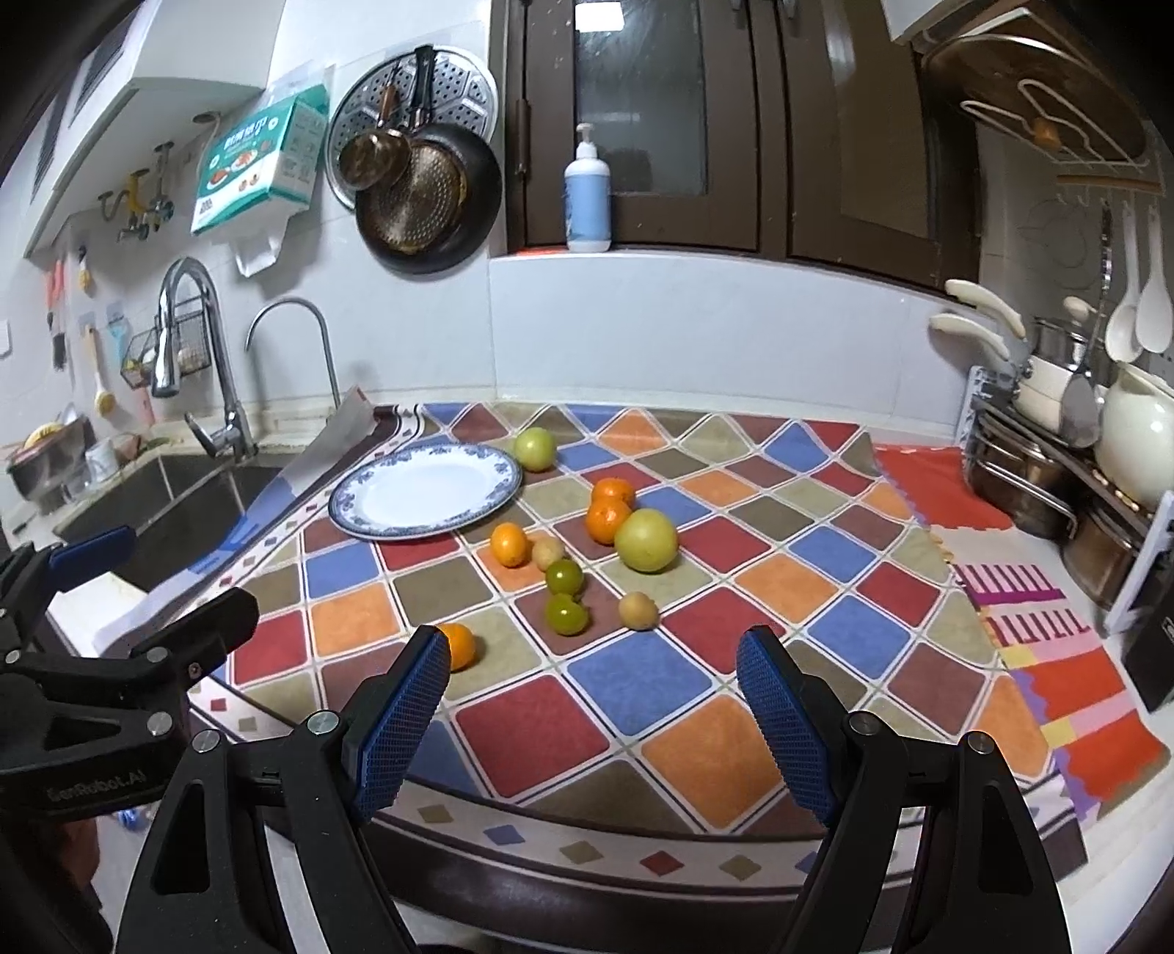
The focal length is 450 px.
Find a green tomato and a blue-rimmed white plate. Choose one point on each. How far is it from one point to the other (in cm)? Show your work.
Green tomato: at (569, 617), depth ≈ 29.4 cm
Blue-rimmed white plate: at (434, 488), depth ≈ 48.5 cm
Offset across the image ≈ 18.7 cm
Depth offset = 48.5 − 29.4 = 19.1 cm
Total distance = √(offset across the image² + depth offset²) = √(18.7² + 19.1²) = 26.7 cm
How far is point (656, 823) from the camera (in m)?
0.18
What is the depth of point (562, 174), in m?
0.52
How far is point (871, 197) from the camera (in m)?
0.45
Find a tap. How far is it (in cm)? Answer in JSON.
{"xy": [234, 435], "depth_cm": 60.7}
